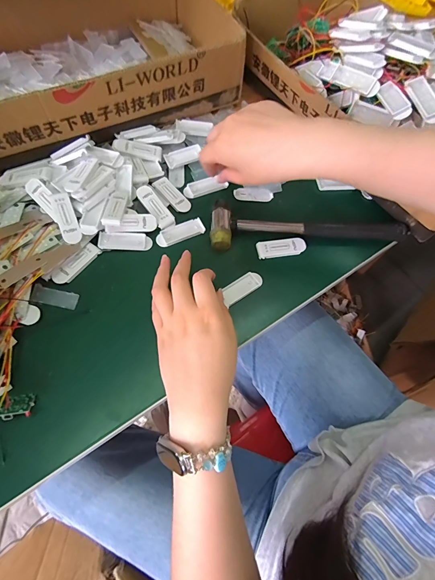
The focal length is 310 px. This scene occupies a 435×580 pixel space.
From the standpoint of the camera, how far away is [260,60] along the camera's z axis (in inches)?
16.83

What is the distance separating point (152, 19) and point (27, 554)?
0.925 meters

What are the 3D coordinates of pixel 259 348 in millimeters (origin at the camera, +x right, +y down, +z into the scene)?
(61, 86, 448)

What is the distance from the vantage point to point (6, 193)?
343mm

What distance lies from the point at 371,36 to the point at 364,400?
45.8cm

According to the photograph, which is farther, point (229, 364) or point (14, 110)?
point (14, 110)

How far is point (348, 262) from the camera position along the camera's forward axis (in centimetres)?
39.7

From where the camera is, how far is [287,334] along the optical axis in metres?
0.431

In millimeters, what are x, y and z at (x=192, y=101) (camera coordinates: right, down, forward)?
(-34, -254, 412)

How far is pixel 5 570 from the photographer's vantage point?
0.523 m

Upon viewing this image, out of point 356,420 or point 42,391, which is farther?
point 356,420

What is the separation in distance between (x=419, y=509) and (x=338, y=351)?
23.2cm

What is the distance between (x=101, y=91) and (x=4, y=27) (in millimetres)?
224

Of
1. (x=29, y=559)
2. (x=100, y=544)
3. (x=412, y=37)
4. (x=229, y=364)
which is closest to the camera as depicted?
(x=229, y=364)

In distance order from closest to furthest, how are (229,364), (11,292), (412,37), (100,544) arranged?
(229,364) < (11,292) < (412,37) < (100,544)

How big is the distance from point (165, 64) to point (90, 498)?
551mm

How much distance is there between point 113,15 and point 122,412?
578mm

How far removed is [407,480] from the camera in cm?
24.4

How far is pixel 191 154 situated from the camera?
40.3 centimetres

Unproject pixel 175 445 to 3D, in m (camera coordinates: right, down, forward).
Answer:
(-0.036, 0.131, 0.259)

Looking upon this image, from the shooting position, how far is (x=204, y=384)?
0.838ft

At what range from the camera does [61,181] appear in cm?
34.5

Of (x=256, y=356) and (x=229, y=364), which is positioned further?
(x=256, y=356)
